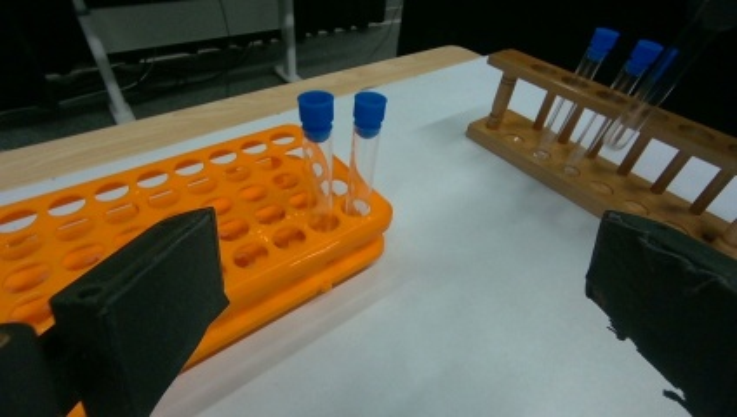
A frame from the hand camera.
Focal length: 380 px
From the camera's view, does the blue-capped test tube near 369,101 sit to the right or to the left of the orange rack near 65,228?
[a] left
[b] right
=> b
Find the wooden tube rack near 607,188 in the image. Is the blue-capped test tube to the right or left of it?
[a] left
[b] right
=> a
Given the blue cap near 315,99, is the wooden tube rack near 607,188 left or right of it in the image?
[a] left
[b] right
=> b
